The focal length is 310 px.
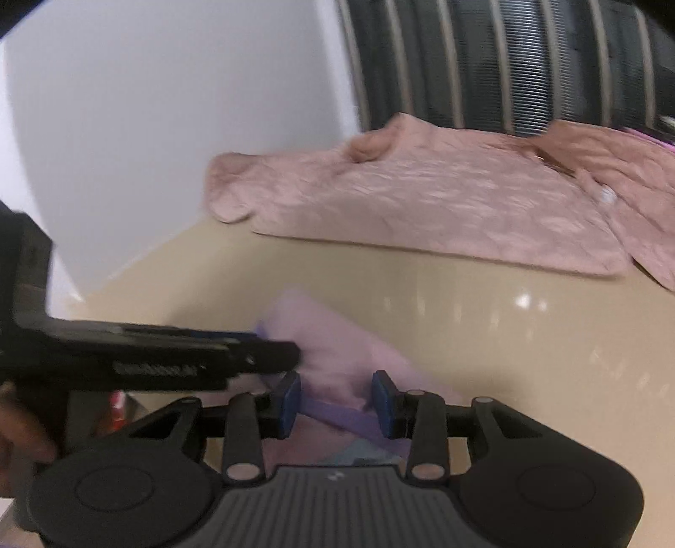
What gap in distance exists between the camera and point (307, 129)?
0.833 m

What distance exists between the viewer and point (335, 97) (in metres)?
0.917

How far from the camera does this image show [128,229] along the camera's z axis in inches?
18.10

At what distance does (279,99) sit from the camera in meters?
0.718

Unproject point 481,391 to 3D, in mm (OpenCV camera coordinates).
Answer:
(89, 70, 169)

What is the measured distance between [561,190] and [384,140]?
1.402ft

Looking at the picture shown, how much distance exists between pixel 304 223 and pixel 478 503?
0.397 m

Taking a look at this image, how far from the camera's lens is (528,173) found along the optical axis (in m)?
0.497

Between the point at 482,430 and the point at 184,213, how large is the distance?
0.616m

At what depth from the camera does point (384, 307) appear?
0.255 metres

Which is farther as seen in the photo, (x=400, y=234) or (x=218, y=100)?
(x=218, y=100)

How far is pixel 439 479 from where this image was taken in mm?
50

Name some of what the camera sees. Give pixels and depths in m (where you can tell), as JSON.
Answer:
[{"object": "pink quilted jacket", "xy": [422, 202], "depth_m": 0.420}, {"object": "folded pink garment", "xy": [338, 354]}, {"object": "beige worktop", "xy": [507, 338], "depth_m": 0.200}]

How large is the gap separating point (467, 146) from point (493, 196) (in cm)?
33.7

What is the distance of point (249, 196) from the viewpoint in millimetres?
598

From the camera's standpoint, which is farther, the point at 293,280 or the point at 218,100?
the point at 218,100

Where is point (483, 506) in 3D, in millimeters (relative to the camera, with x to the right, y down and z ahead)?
(26, 40, 40)

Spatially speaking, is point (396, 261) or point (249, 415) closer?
point (249, 415)
